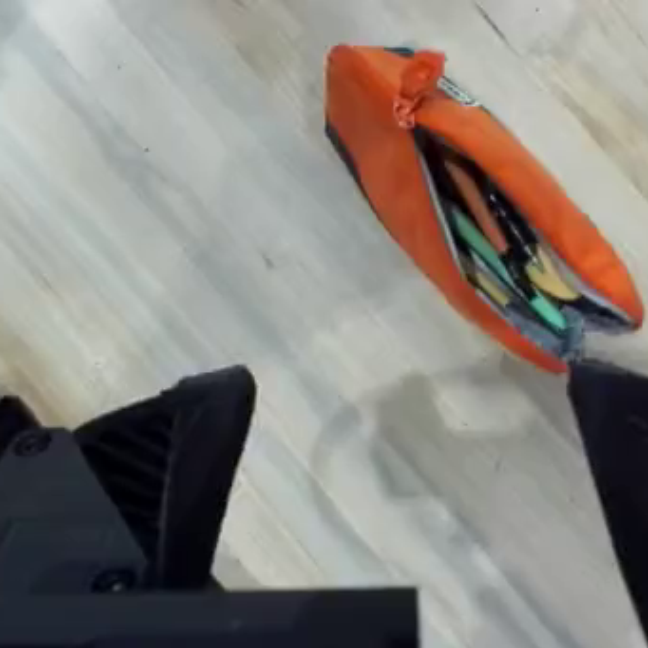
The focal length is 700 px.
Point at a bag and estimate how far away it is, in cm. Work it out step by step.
Location: (477, 211)
Edge pixels: (334, 47), (582, 335)
Size in the image = √((582 - 334)² + (335 - 47)²) = 380 px
Real size ≈ 21.6 cm
Distance = focal length × real size / size in the image = 700 × 21.6 / 380 = 39.8 cm
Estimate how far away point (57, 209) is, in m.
0.48
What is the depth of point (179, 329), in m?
0.47
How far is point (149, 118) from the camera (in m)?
0.47
